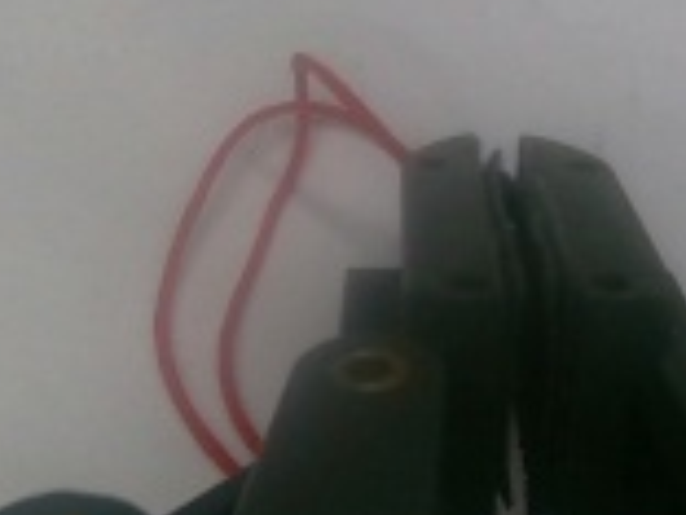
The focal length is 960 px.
Of the spot at pixel (560, 165) and the spot at pixel (340, 499), the shallower in depth is the spot at pixel (340, 499).
Measured in 3D, the distance from the spot at pixel (600, 6) to the spot at pixel (367, 257) is 50 mm.
Relative to the camera, the spot at pixel (367, 257) sits at a depth of 116 mm.
From the lens, the spot at pixel (301, 261) is about 116 mm away.
